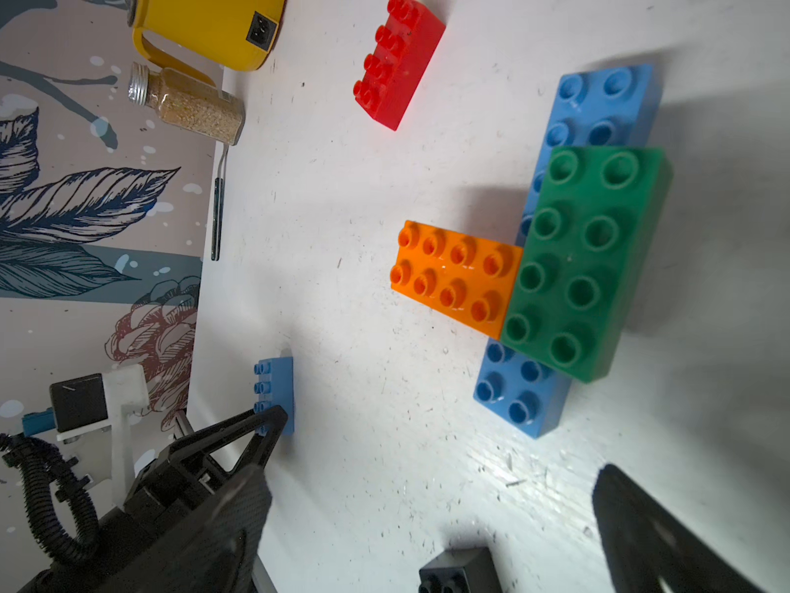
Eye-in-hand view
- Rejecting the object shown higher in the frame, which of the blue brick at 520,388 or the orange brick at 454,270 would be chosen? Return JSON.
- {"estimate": "the blue brick"}
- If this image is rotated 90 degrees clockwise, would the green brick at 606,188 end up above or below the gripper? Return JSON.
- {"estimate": "below"}
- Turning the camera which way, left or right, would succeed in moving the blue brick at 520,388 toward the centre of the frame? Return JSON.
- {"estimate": "right"}
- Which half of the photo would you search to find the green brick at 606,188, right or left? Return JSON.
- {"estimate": "right"}
